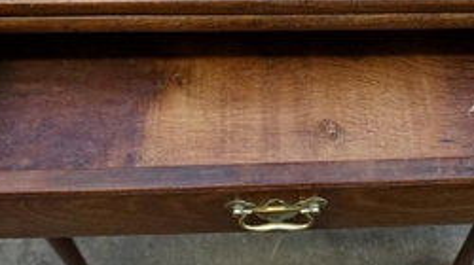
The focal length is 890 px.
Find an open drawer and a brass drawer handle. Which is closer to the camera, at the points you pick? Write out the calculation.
Open drawer: at (258, 133), depth ≈ 79.7 cm
Brass drawer handle: at (277, 214), depth ≈ 70.8 cm
Compare the depths: 70.8 < 79.7
Answer: brass drawer handle
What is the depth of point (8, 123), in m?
0.80
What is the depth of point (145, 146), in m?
0.79
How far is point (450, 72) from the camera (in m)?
0.84
